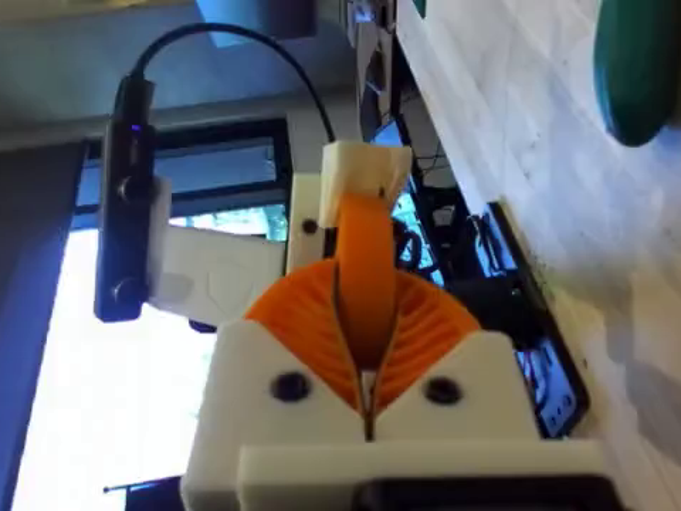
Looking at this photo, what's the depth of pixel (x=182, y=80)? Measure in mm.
about 3125 mm

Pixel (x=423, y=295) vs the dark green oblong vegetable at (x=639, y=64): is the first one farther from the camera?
no

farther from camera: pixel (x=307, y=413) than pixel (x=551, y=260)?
no

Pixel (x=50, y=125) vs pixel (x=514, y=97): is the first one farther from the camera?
yes

